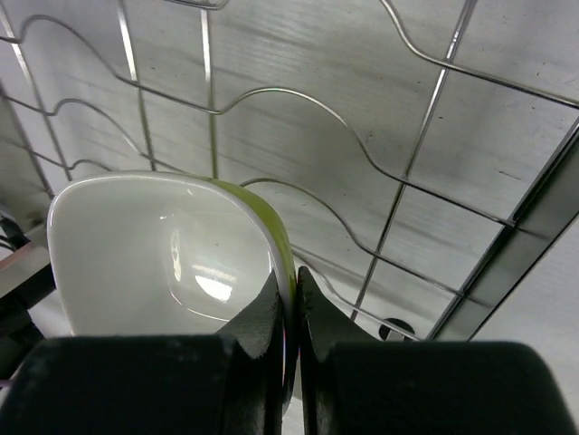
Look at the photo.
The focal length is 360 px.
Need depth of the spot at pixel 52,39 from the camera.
about 23.8 cm
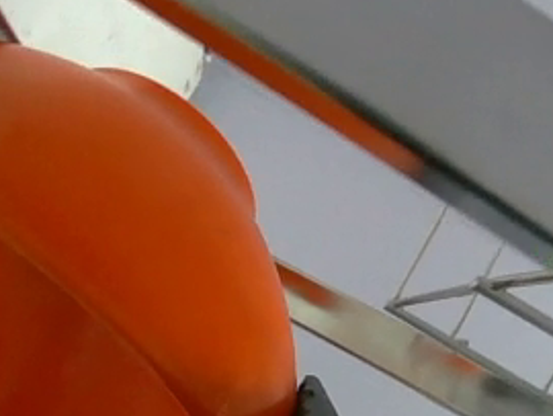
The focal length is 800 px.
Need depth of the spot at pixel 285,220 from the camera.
about 82.3 cm
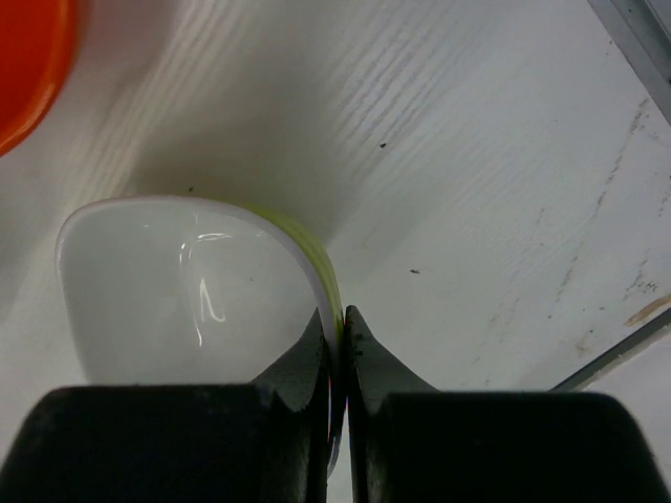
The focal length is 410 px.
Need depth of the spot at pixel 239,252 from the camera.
about 16.4 cm
